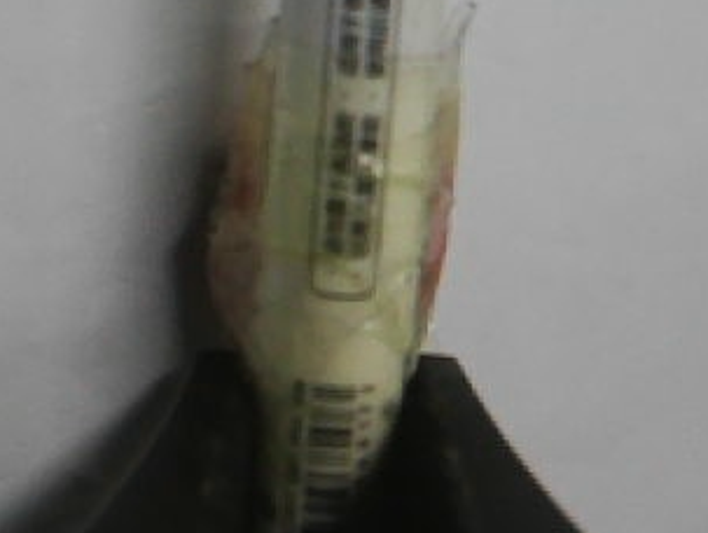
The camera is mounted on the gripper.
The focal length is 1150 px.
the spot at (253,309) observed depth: 10 cm
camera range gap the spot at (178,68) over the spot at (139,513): 2 cm
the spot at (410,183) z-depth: 9 cm
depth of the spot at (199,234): 11 cm
